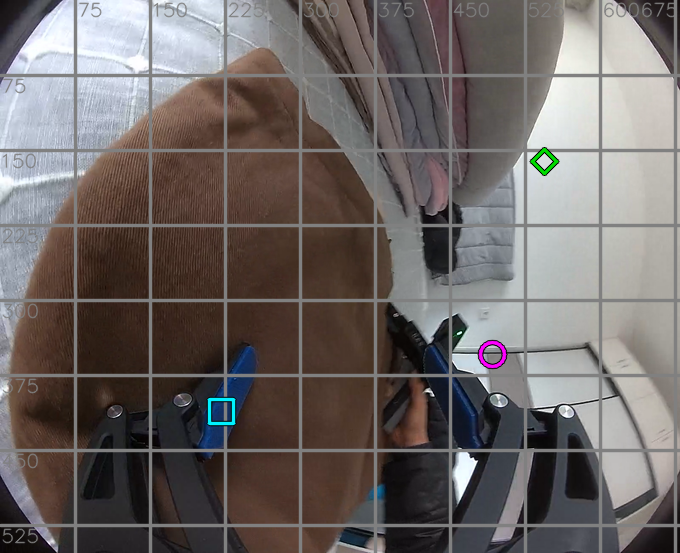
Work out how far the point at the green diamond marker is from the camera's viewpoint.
4.7 feet
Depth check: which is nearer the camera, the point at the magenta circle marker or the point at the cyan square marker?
the point at the cyan square marker
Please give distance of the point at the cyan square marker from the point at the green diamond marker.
7.8 feet
